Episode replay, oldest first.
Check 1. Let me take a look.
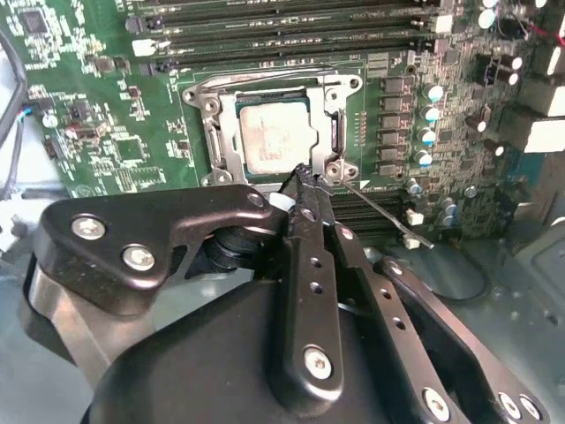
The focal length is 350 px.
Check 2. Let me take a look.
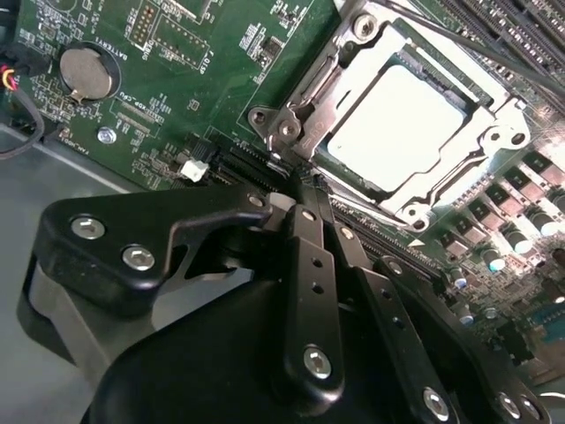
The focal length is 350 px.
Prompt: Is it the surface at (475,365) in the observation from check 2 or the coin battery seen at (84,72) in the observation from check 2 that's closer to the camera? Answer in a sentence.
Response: The closer one is the surface at (475,365) in the observation from check 2.

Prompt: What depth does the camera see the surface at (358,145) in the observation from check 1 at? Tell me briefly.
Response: Estimated at 21.8 centimetres.

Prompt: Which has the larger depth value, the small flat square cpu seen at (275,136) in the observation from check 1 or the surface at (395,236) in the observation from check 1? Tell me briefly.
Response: Probably the surface at (395,236) in the observation from check 1.

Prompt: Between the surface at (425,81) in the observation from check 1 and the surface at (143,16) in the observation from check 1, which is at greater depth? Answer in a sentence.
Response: The surface at (425,81) in the observation from check 1 is the more distant one.

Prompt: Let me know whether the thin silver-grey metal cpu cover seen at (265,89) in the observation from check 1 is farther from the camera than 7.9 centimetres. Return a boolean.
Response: True

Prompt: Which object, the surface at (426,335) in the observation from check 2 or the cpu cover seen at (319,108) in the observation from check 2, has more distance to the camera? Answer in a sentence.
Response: That's the cpu cover seen at (319,108) in the observation from check 2.

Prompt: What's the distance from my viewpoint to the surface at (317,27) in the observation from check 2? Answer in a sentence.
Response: The camera is 12.7 centimetres from the surface at (317,27) in the observation from check 2.

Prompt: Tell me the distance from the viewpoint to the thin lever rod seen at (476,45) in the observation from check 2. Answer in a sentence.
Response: The thin lever rod seen at (476,45) in the observation from check 2 sits about 12.7 centimetres away.

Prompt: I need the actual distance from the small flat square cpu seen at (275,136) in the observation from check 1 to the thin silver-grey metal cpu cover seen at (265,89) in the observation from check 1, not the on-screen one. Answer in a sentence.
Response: They're about 2.7 centimetres apart.

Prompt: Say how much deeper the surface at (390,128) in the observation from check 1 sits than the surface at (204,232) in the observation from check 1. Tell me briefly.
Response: 11.7 centimetres, approximately.

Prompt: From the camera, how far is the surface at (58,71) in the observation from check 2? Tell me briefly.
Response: Around 14.2 centimetres.

